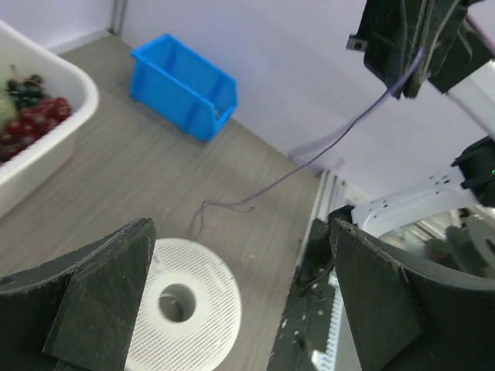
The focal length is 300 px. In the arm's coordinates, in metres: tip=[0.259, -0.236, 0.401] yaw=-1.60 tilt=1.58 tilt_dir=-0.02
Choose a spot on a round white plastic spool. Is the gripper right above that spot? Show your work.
Round white plastic spool: pixel (188, 322)
Spot straight below the gripper: (127, 365)
Offset right in the picture ≈ 0.062 m
Offset up in the picture ≈ 0.047 m
Picture right, in the arm's axes = (cos(yaw), sin(yaw)) = (cos(-1.60), sin(-1.60)) = (-0.029, -1.000)
Picture up, in the arm's axes = (-sin(yaw), cos(yaw)) = (1.000, -0.029)
Move = offset right * picture right + offset up * picture up = 0.062 * (-0.029, -1.000) + 0.047 * (1.000, -0.029) = (0.045, -0.063) m
New position = tip + move = (0.259, -0.236) + (0.045, -0.063) = (0.304, -0.299) m
Distance to move = sqrt(0.045^2 + (-0.063)^2) = 0.077 m
Lined up (within 0.02 m)? 0.077 >= 0.02, so no
